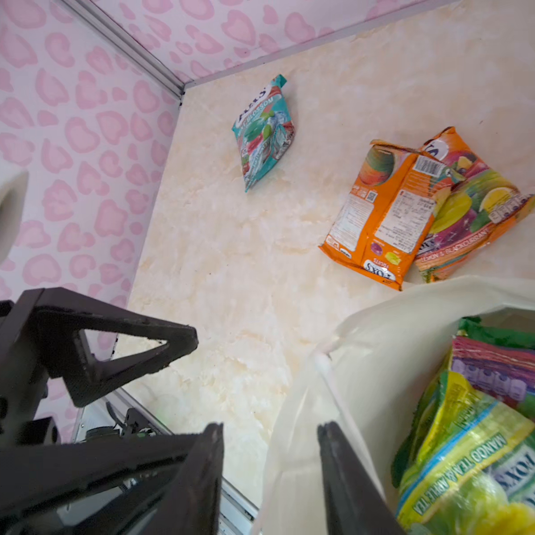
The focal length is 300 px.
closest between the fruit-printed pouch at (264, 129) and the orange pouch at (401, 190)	The orange pouch
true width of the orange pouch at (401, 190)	0.112 meters
